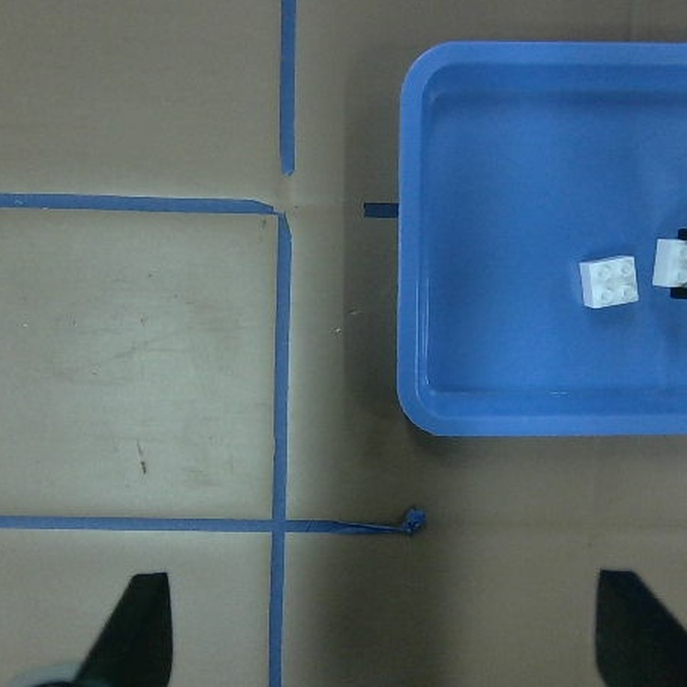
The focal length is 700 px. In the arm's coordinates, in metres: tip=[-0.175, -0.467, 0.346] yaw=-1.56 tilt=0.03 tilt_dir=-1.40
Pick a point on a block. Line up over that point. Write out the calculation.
Block: pixel (608, 280)
Spot straight below the gripper: (338, 355)
Gap right in the image ≈ 0.189 m
Gap up in the image ≈ 0.052 m
Image right, in the arm's axes = (cos(yaw), sin(yaw)) = (cos(-1.56), sin(-1.56)) = (0.011, -1.000)
Image up, in the arm's axes = (-sin(yaw), cos(yaw)) = (1.000, 0.011)
Move = gap right * image right + gap up * image up = 0.189 * (0.011, -1.000) + 0.052 * (1.000, 0.011) = (0.054, -0.188) m
Target = tip + move = (-0.175, -0.467) + (0.054, -0.188) = (-0.121, -0.655) m
Distance to move = sqrt(0.054^2 + (-0.188)^2) = 0.196 m
Lined up before moving (within 0.02 m)? 0.196 >= 0.02, so no
